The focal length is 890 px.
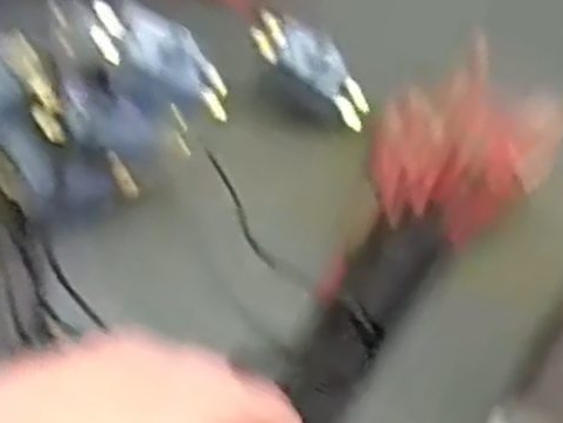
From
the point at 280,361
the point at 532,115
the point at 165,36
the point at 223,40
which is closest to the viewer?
the point at 280,361

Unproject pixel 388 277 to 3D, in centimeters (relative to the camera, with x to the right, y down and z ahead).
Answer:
(4.9, 3.0, 40.8)

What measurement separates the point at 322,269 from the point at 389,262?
0.031 m

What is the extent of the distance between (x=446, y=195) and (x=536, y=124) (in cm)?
6.3

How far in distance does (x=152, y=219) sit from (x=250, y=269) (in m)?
0.052

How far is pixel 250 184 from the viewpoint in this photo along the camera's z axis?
44.4 centimetres

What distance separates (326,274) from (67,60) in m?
0.154

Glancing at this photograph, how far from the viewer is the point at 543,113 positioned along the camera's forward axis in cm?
44.9

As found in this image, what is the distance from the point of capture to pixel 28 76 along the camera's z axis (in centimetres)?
41.9

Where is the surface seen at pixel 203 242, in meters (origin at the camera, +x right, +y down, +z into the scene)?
(-0.037, 0.015, 0.421)

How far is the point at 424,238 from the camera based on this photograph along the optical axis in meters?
0.416

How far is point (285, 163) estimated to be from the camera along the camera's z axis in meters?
0.466

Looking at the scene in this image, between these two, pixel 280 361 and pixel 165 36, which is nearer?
pixel 280 361

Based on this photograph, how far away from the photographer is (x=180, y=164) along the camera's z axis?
0.428 m

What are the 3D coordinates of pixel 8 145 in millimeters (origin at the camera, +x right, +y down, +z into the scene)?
(-125, -30, 413)

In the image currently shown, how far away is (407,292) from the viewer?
0.409m

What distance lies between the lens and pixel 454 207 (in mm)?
425

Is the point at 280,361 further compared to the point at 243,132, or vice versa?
the point at 243,132

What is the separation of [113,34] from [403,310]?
17.9cm

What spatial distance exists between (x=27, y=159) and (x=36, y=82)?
3.7cm

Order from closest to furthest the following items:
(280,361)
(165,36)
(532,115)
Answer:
(280,361)
(165,36)
(532,115)

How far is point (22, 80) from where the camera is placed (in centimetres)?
41.5
